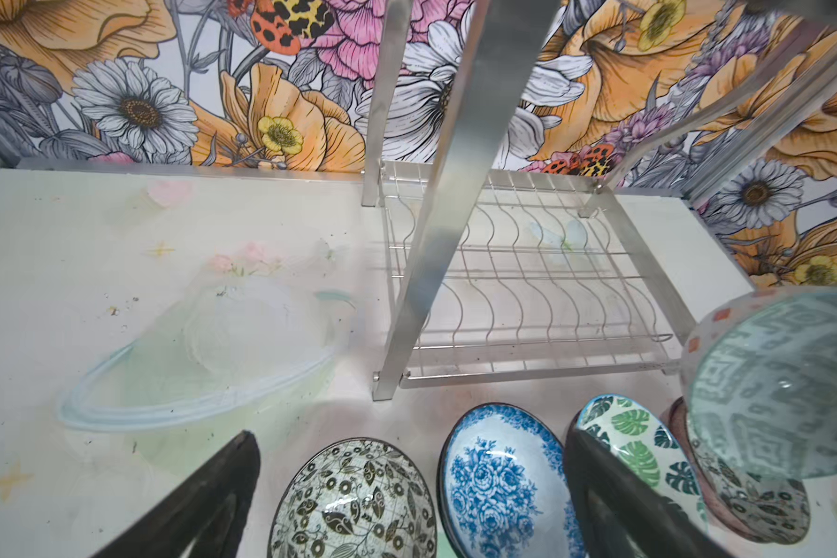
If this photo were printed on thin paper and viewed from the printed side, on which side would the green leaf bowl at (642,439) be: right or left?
right

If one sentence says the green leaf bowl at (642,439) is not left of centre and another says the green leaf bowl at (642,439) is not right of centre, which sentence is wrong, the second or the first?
the second

